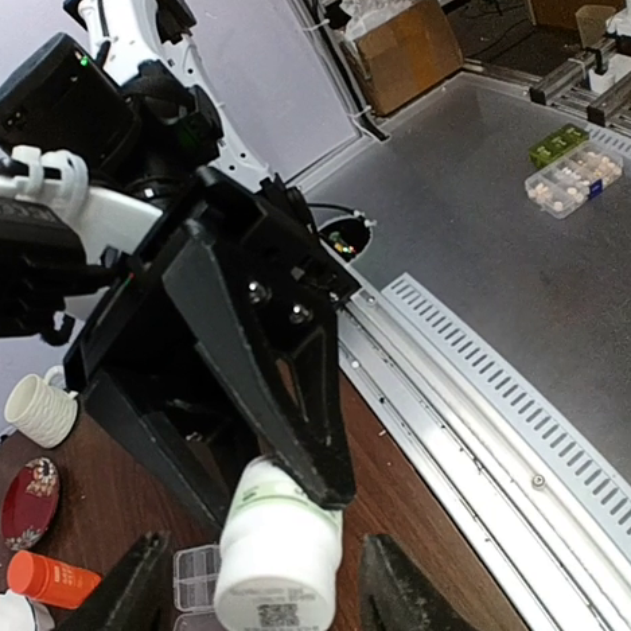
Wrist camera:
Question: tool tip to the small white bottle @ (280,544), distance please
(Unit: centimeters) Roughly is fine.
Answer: Approximately 1 centimeter.

